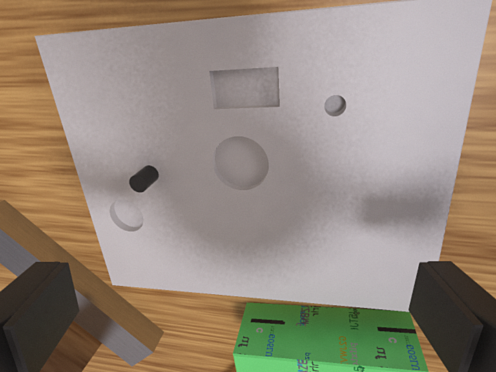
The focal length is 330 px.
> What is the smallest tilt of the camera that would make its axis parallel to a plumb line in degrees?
28 degrees
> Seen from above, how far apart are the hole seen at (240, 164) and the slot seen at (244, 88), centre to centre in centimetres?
3 centimeters
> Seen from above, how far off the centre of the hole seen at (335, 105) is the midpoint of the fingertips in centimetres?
5 centimeters
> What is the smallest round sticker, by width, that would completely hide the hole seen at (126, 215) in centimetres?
2 centimeters
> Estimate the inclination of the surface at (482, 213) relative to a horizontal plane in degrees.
0 degrees
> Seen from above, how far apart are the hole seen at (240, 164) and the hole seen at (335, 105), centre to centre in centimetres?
5 centimeters
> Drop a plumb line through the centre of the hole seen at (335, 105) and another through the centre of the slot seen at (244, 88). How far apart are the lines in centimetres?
4 centimeters
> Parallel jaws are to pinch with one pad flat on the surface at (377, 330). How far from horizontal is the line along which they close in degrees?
0 degrees
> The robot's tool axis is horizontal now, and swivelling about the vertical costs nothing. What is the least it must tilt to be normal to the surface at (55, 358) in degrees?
0 degrees
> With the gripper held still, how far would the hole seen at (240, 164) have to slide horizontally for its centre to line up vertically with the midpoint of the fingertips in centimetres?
2 centimeters
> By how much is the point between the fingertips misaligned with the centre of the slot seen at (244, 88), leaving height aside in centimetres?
5 centimeters
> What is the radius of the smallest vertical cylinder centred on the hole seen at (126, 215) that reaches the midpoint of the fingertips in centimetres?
8 centimeters
